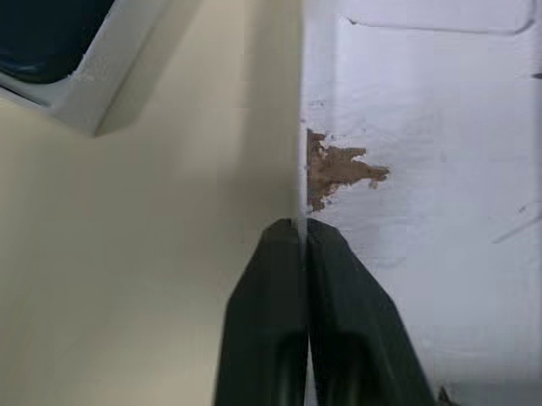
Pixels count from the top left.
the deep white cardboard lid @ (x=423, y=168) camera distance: 0.113 metres.
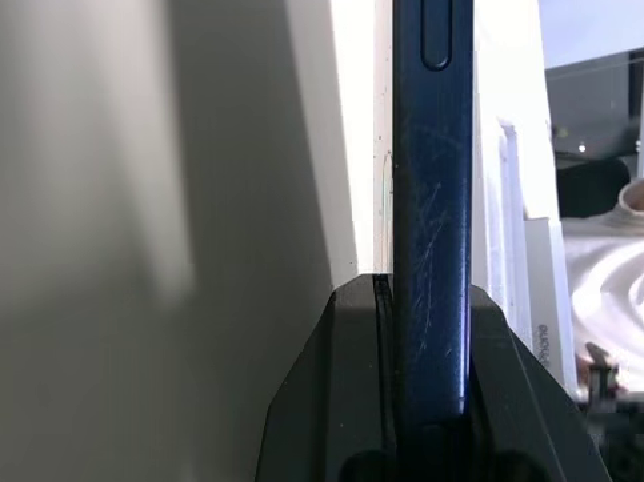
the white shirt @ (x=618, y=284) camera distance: 0.903 metres.
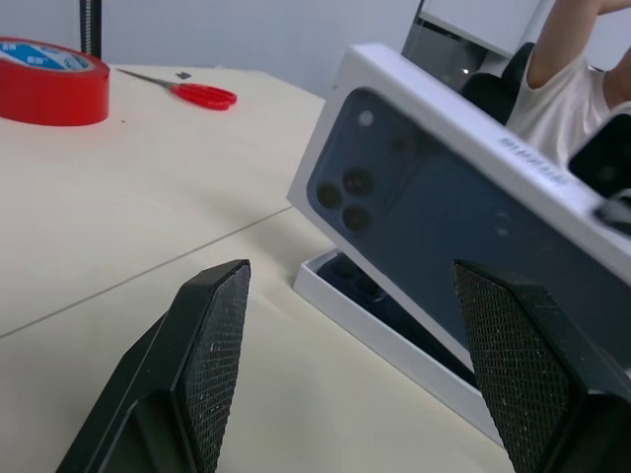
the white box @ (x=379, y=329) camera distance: 0.228 metres.
